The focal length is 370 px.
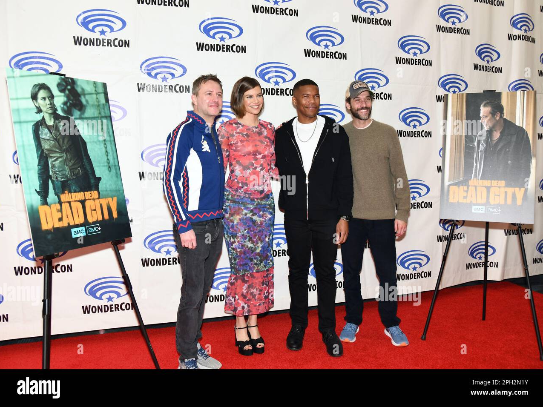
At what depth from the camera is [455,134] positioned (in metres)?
2.81

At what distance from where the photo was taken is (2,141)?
9.43ft

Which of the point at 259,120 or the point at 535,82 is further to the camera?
the point at 535,82

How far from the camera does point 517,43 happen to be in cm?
411

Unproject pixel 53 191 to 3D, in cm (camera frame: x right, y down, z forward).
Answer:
(-113, -6, 191)

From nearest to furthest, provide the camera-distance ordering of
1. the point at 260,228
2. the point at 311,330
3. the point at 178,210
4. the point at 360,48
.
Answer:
the point at 178,210, the point at 260,228, the point at 311,330, the point at 360,48

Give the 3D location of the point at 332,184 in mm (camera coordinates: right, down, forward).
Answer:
(427, -130, 2591)

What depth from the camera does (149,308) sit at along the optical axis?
3.23m

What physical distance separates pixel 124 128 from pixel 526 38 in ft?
14.4

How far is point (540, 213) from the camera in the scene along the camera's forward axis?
4.36 m

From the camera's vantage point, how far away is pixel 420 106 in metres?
3.80

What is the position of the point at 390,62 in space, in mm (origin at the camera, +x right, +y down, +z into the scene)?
(1189, -1413, 3700)

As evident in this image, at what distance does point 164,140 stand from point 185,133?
106cm

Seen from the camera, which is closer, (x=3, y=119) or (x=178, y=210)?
(x=178, y=210)

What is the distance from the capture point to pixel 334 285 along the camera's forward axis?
2.65m

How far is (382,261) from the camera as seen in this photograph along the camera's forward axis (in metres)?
2.77

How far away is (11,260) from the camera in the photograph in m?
2.94

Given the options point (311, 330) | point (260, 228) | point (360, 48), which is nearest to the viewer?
point (260, 228)

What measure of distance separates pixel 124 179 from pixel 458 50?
360 centimetres

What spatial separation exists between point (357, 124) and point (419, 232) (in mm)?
1672

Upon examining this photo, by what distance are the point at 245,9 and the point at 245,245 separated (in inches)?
84.5

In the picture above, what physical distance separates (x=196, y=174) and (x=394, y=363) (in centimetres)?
180

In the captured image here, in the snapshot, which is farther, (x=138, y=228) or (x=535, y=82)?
(x=535, y=82)
